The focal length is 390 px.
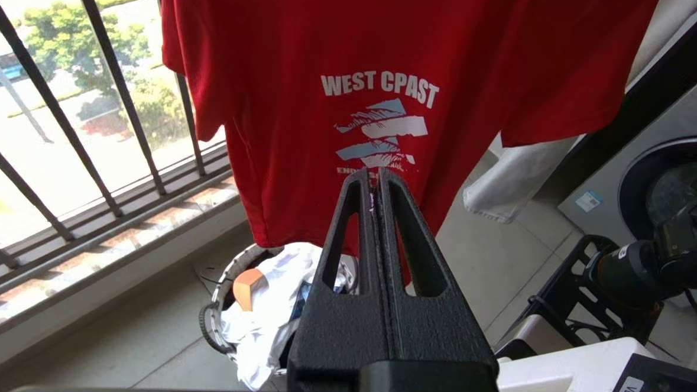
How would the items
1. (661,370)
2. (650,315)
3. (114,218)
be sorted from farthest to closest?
(114,218)
(650,315)
(661,370)

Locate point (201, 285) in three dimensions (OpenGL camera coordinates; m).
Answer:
(-0.399, -0.247, -1.064)

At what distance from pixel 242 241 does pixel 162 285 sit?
245 mm

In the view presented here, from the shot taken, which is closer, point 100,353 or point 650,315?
point 650,315

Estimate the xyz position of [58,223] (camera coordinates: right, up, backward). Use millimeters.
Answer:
(-583, -55, -775)

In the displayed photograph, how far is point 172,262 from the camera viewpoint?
102.3 cm

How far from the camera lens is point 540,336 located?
22.23 inches

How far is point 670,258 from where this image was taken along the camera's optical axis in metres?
0.554

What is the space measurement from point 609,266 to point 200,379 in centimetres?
89.6

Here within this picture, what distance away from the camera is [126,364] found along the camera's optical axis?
926 mm

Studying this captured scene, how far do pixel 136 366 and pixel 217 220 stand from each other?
40.0 cm

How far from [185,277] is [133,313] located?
151 millimetres

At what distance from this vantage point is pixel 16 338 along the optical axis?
2.579ft

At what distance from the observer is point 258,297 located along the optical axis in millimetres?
858

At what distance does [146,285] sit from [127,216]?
0.223m

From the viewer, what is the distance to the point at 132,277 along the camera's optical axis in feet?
3.075

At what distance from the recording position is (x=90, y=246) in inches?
33.22

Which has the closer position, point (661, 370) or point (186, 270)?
point (661, 370)

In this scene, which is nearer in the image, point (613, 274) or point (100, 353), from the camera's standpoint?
point (613, 274)

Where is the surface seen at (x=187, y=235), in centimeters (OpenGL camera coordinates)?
(-41.3, -10.1, -99.9)

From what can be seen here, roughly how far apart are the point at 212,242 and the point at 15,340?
465 millimetres

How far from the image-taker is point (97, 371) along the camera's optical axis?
35.64 inches

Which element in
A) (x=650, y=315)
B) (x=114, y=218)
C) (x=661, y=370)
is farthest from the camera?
(x=114, y=218)
